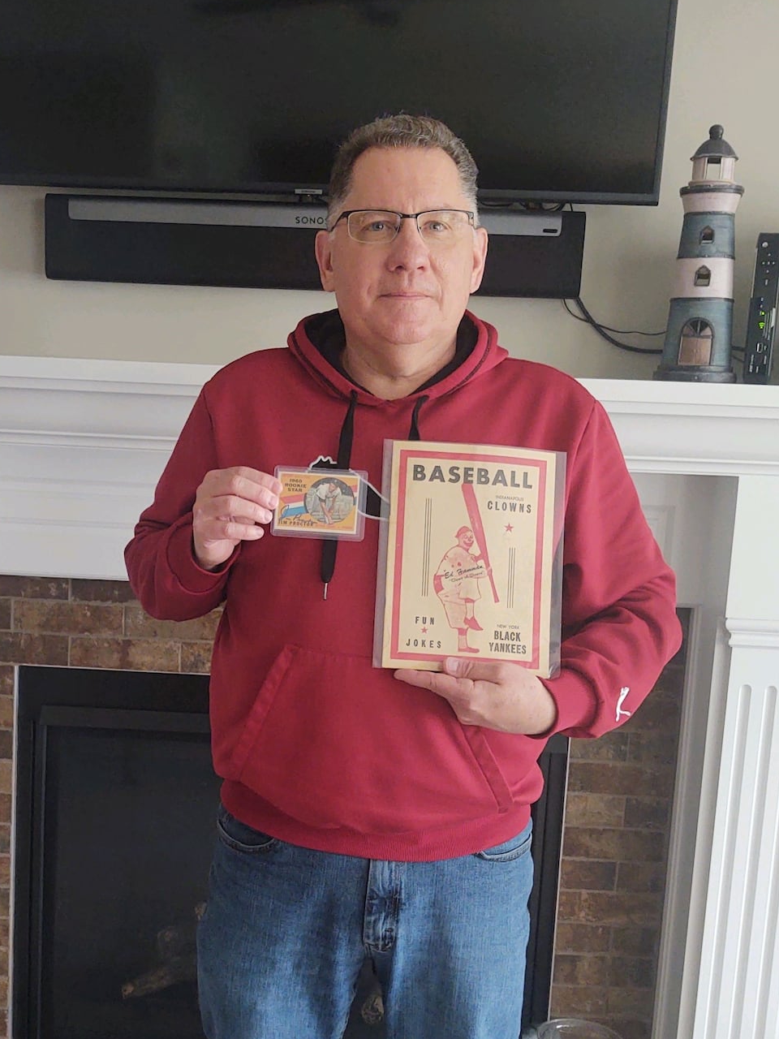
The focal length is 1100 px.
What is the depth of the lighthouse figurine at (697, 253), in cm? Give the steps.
Edges: (712, 126), (700, 382)
Real size: about 37.5 cm
Size in the image = sqrt((712 - 700)^2 + (382 - 126)^2) = 256 px
Distance from the camera = focal length * real size / size in the image = 1100 * 37.5 / 256 = 161.1 cm
